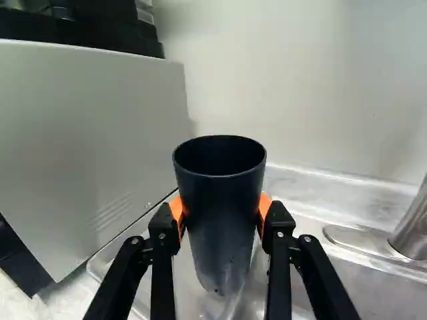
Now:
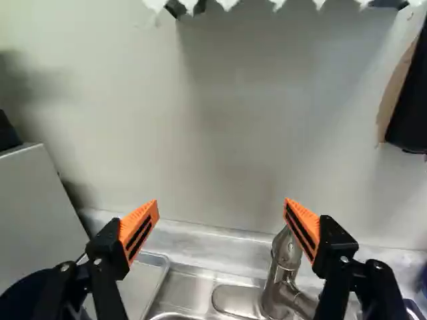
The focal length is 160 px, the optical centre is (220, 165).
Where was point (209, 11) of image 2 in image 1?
out of view
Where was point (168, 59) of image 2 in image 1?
out of view
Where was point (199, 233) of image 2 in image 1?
[304, 171]
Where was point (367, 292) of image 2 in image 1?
on the gripper
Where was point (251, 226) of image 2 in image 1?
[370, 168]
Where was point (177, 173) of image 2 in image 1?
[295, 102]
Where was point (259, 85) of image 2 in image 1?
out of view
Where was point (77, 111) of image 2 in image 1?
[207, 43]
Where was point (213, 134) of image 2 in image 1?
[353, 50]
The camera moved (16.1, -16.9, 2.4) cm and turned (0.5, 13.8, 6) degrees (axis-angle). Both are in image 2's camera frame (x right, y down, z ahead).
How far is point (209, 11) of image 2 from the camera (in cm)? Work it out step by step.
In image 1: out of view, so can't triangulate
Depth ≈ 23.2 cm
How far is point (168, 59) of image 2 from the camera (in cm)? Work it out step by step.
In image 1: out of view, so can't triangulate
Depth ≈ 27.0 cm
